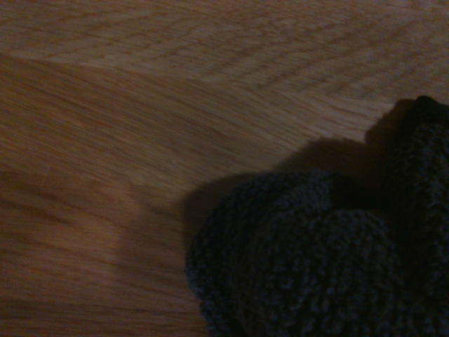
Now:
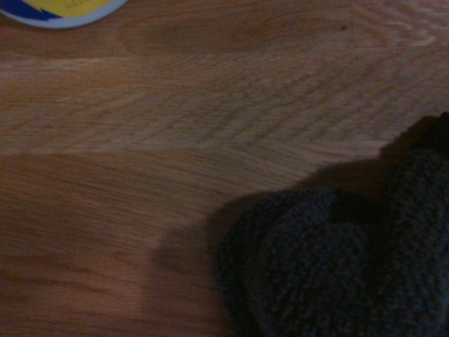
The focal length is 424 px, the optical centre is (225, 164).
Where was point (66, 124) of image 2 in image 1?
[55, 30]
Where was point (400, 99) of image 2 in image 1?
[429, 66]
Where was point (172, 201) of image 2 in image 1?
[164, 134]
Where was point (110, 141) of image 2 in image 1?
[103, 57]
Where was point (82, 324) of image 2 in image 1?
[37, 257]
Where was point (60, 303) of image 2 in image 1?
[15, 229]
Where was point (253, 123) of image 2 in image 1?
[267, 65]
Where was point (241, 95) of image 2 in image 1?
[259, 32]
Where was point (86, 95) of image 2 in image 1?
[84, 2]
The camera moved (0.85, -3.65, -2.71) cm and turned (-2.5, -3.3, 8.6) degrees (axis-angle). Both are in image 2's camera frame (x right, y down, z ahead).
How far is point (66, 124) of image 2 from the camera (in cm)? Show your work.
Same point in image 1: (55, 30)
Lens distortion: small
Without the rotation = (55, 30) rotated by (2.5, 3.3, -8.6) degrees = (61, 38)
Disparity in y = 38 - 124 = -86 px
Pixels from centre = 38 - 164 = -126 px
Depth = (focal length · move down - pixels from centre · move ahead) / disparity = (424 · (-3.65) - (-126) · (-2.71)) / (-86) = (-1547.6 - 341.46) / (-86) = -1889.06 / (-86) = 22.0 cm
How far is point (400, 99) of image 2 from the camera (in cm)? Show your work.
Same point in image 1: (429, 66)
Lens distortion: small
Without the rotation = (429, 66) rotated by (2.5, 3.3, -8.6) degrees = (443, 10)
Disparity in y = 10 - 99 = -89 px
Pixels from centre = 10 - 164 = -154 px
Depth = (focal length · move down - pixels from centre · move ahead) / disparity = (424 · (-3.65) - (-154) · (-2.71)) / (-89) = (-1547.6 - 417.34) / (-89) = -1964.94 / (-89) = 22.1 cm
